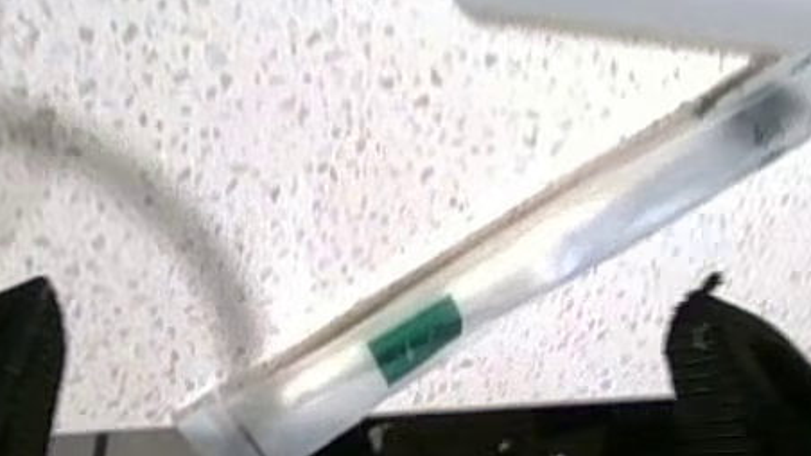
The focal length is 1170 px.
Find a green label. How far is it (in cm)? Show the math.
Pixel: (420, 338)
Endpoints: (377, 365), (461, 315)
Size in pixels = √((461 − 377)² + (365 − 315)²) = 98 px
Physical size ≈ 2.9 cm
Depth = focal length × physical size / size in pixels = 1170 × 2.9 / 98 = 34.6 cm
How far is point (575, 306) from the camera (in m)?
0.380
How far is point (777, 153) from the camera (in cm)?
35.6
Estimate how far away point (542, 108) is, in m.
0.332
